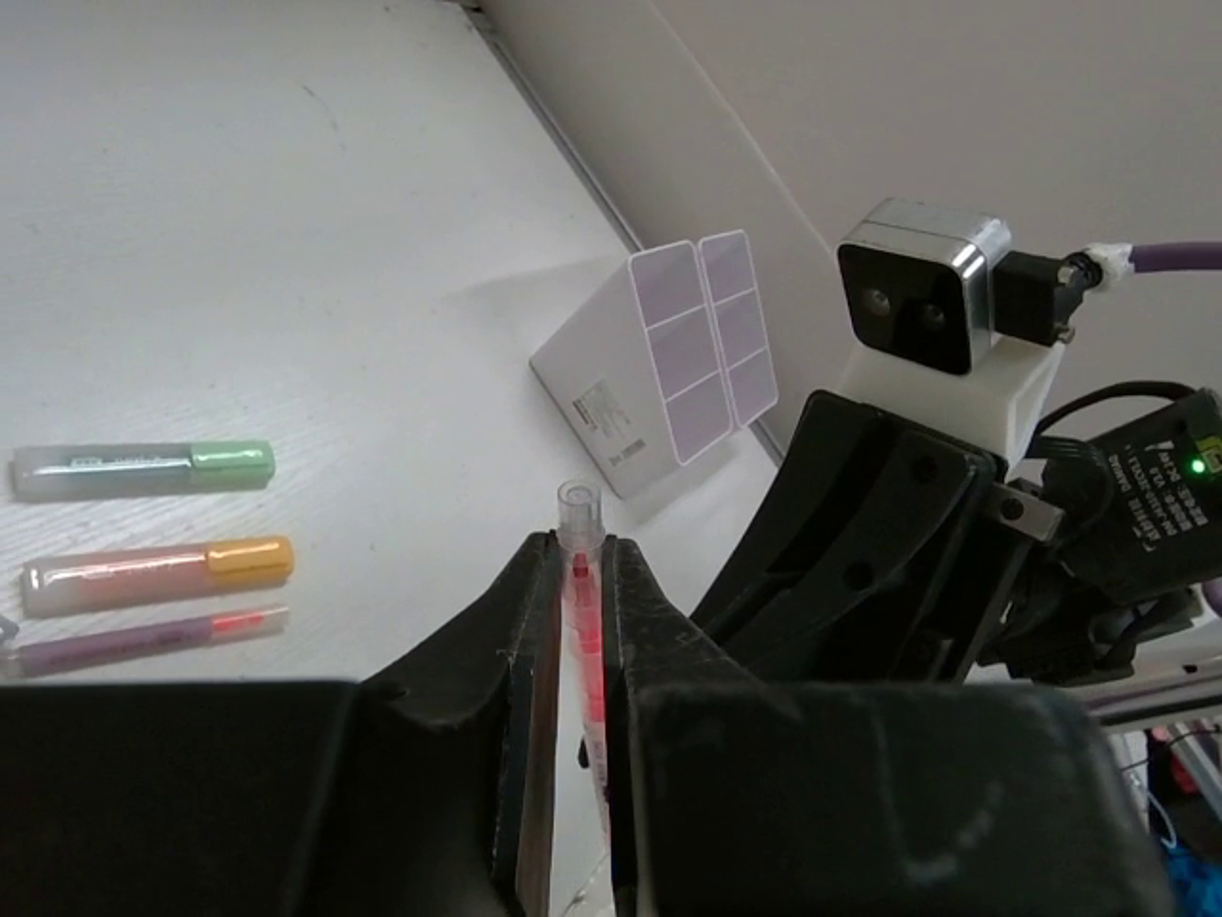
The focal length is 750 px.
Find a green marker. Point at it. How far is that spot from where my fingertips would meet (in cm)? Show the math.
Where the fingertips would meet: pixel (587, 550), depth ≈ 14.9 cm
Green marker: pixel (142, 469), depth ≈ 37.4 cm
Forward = object depth - fingertip depth = 37.4 - 14.9 = 22.5 cm
Right of the fingertips ≈ -23.4 cm
Down from the fingertips ≈ -1.6 cm
Total distance = √(forward² + right² + down²) = √(22.5² + (-23.4)² + (-1.6)²) = 32.5 cm
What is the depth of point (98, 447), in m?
0.365
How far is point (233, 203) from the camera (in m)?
0.491
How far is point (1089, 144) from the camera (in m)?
0.603
